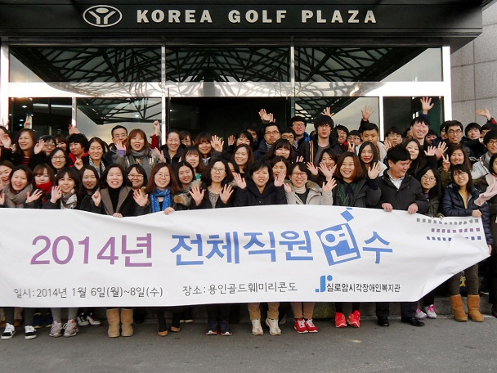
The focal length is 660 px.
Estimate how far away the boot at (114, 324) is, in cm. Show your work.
Edges: (113, 308), (114, 337)
True size ≈ 27.6 cm
Apparent size = √((114 - 113)² + (337 - 308)²) = 29 px
Distance from the camera = focal length × true size / apparent size = 660 × 27.6 / 29 = 628.1 cm
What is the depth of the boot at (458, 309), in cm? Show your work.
Edges: (454, 295), (462, 321)
True size ≈ 28.6 cm
Apparent size = √((462 - 454)² + (321 - 295)²) = 27 px
Distance from the camera = focal length × true size / apparent size = 660 × 28.6 / 27 = 699.1 cm
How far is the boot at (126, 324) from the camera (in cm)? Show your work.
Edges: (127, 308), (127, 337)
True size ≈ 26.7 cm
Apparent size = 337 - 308 = 29 px
Distance from the camera = focal length × true size / apparent size = 660 × 26.7 / 29 = 607.7 cm
